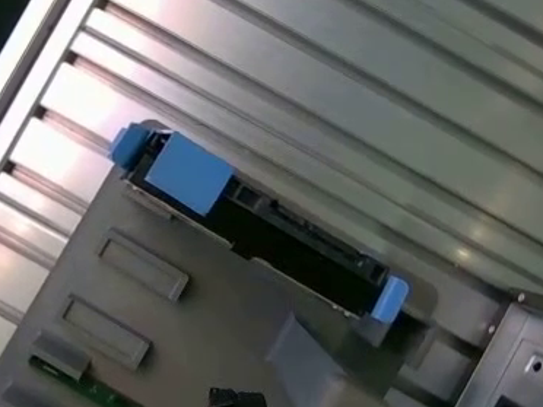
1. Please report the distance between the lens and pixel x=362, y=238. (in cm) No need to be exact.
~38 cm
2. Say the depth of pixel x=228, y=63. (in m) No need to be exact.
~0.36 m
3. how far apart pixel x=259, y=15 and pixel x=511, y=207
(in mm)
~203 mm
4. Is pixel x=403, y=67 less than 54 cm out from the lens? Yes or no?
yes
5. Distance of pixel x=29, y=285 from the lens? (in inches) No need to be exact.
~14 in
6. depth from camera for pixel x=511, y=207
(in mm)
~388 mm
